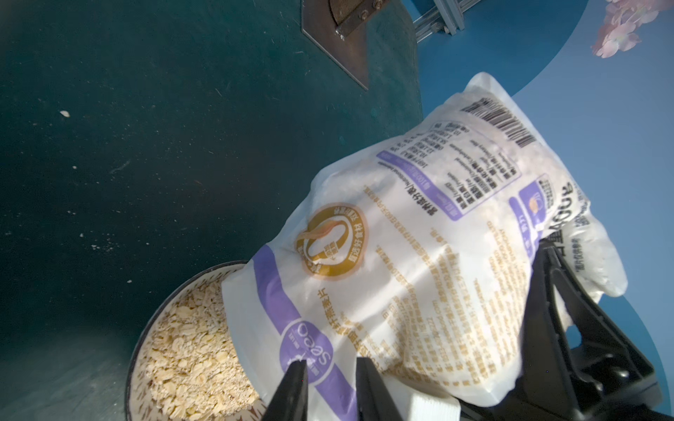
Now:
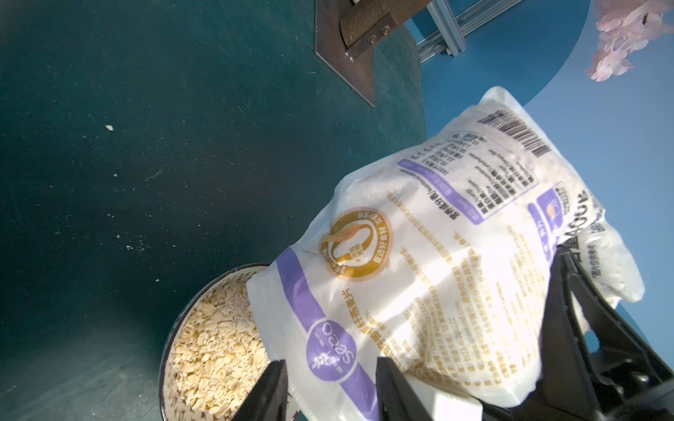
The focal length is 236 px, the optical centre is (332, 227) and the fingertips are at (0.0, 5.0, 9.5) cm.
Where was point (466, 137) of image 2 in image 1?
[448, 127]
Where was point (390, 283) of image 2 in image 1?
[366, 283]
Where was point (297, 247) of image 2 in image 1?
[274, 244]
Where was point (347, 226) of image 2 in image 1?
[323, 222]
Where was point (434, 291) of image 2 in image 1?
[412, 290]
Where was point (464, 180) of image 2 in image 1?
[444, 173]
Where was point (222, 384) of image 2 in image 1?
[202, 390]
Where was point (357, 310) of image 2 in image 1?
[332, 310]
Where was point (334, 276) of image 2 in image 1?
[309, 275]
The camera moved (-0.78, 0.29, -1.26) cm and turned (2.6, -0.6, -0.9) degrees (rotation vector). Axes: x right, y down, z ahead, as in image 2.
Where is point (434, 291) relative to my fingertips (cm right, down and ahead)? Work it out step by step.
In image 1: (412, 290)
Lens distortion: small, but non-square pixels can throw off triangulation
Depth ≈ 11.0 cm
Right of the camera ≈ 4.8 cm
Down from the camera ≈ 2.8 cm
Offset = (right, down, depth) − fingertips = (4.8, 2.8, 11.0) − (0.0, 5.0, 9.5) = (4.8, -2.2, 1.5) cm
Between the fingers? no
